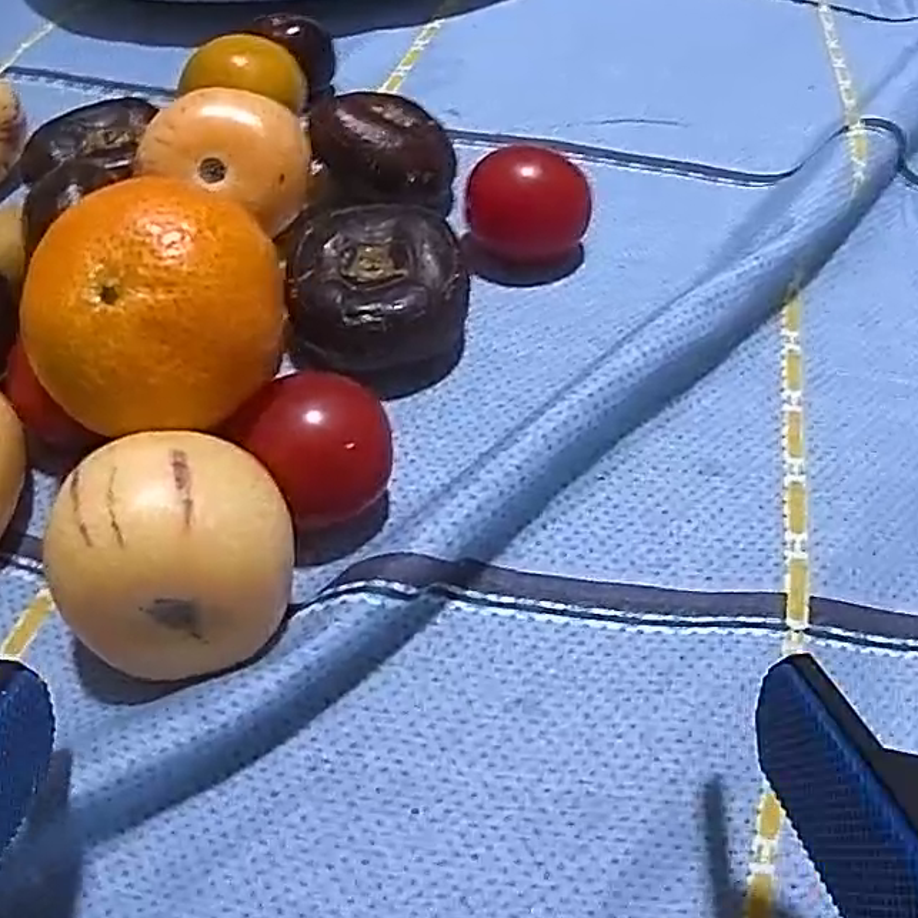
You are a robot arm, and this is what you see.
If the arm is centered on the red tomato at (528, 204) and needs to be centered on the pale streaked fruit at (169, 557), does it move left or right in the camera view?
left
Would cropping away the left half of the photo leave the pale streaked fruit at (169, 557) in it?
no
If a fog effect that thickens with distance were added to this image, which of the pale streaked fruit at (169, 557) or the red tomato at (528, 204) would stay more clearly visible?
the pale streaked fruit
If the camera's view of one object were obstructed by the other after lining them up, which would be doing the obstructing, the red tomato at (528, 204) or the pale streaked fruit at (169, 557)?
the pale streaked fruit
